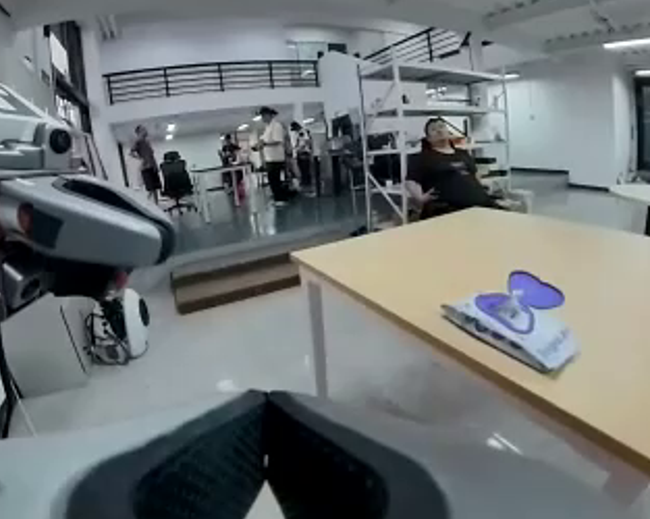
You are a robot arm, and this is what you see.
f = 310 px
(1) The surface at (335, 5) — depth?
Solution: Depth: 2.90 meters.
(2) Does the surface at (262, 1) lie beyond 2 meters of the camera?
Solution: yes
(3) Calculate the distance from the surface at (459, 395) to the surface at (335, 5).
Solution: Roughly 3.79 meters in a straight line.
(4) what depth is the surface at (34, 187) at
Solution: The camera is 0.13 meters from the surface at (34, 187).
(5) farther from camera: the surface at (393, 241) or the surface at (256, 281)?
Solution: Farther: the surface at (256, 281)
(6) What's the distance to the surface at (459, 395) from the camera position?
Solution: The surface at (459, 395) sits about 1.41 meters away.
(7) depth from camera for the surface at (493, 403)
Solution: I'd estimate 1.33 meters.
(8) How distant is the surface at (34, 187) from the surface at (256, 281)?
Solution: They're about 2.53 meters apart.
